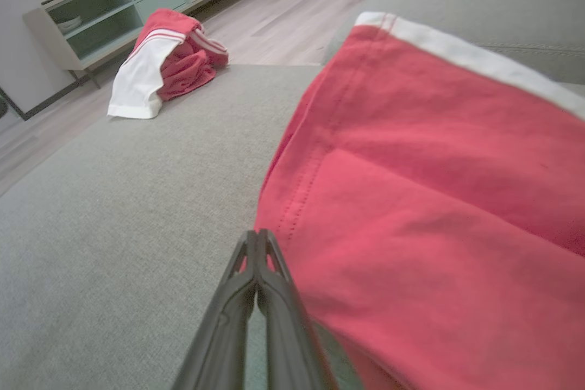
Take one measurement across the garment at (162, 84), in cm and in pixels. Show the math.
Physical size ≈ 15.8 cm
Opposite edges: (143, 118), (198, 22)
Apparent size = √((198 - 143)² + (118 - 22)²) = 111 px
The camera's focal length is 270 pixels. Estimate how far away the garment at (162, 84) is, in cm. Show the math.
Depth = focal length · physical size / apparent size = 270 · 15.8 / 111 = 38.4 cm
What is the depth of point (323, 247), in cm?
11.2
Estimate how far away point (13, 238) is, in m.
0.28
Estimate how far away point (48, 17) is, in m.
1.44
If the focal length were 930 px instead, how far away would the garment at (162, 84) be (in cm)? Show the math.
Depth = focal length · physical size / apparent size = 930 · 15.8 / 111 = 132.4 cm
